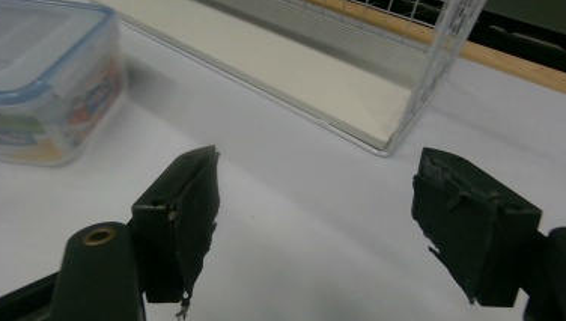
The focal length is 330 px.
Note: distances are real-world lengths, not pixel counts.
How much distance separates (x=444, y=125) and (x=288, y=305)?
211 mm

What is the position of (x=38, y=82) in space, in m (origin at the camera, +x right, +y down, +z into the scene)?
(-0.148, -0.048, 0.196)

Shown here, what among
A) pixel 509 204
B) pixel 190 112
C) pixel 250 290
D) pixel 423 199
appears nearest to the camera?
pixel 509 204

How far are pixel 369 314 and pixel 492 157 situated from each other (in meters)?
0.177

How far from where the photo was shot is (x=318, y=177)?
244 mm

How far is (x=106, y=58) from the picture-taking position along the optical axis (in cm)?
25.2

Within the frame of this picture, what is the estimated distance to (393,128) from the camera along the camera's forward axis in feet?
0.863

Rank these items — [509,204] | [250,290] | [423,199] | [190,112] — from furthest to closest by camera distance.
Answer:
[190,112], [250,290], [423,199], [509,204]

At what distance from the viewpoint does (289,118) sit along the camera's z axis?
0.935 ft

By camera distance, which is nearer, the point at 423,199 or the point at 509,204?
the point at 509,204

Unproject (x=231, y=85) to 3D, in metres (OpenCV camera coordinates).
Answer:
(-0.050, -0.072, 0.312)

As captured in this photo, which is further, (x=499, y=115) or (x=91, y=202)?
(x=499, y=115)

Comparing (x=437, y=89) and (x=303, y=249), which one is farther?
(x=437, y=89)

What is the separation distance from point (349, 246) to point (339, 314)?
0.043m

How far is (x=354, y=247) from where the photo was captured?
0.208 meters

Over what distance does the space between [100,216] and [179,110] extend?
0.111m

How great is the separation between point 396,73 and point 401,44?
2.37 inches

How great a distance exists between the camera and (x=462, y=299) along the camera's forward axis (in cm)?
19.1

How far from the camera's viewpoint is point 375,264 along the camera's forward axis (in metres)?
0.202

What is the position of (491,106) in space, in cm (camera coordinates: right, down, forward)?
(20.2, -5.3, 31.4)

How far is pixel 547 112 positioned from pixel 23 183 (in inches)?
17.69

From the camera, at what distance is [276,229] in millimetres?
213

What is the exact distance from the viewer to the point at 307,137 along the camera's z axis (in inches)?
10.65
